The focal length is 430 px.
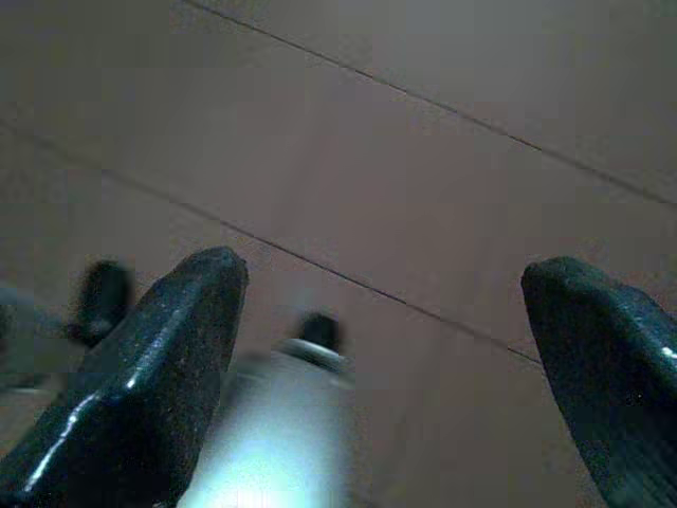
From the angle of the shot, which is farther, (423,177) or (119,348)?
(423,177)

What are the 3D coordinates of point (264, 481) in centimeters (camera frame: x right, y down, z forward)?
(-2.3, 7.3, 13.5)

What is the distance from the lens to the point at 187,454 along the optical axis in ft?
0.229

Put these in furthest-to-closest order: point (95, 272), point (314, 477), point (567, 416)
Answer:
point (95, 272) → point (314, 477) → point (567, 416)

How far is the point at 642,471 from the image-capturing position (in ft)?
0.208

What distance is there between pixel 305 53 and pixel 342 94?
89 millimetres

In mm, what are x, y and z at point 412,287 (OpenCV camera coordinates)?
(112, 59, 656)

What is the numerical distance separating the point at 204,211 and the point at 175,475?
0.627 meters

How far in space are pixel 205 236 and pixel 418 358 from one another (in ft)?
1.221

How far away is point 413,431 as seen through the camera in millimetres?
639

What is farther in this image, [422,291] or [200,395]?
[422,291]

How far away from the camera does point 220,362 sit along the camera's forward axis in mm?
82

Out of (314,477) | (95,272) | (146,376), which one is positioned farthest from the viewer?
(95,272)

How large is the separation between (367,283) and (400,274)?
0.170ft

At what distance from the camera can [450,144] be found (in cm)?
66.8

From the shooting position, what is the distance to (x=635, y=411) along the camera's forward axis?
0.064 meters

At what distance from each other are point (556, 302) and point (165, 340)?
7.1cm

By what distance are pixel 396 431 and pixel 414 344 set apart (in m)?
0.131

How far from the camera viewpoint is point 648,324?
65mm

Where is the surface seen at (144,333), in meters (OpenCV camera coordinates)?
(-0.029, 0.013, 0.064)

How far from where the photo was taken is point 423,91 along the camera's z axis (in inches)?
26.51

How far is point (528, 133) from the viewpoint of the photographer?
2.207 ft
